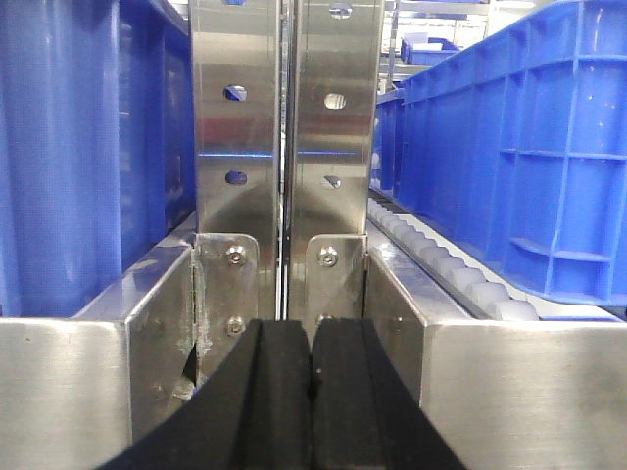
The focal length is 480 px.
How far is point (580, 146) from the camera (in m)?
0.255
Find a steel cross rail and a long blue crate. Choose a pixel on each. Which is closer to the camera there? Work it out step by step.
Steel cross rail: pixel (68, 391), depth ≈ 17.9 cm
Long blue crate: pixel (518, 146), depth ≈ 30.3 cm
Comparison: 17.9 < 30.3
Answer: steel cross rail
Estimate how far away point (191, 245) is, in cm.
30.1
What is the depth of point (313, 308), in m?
0.318
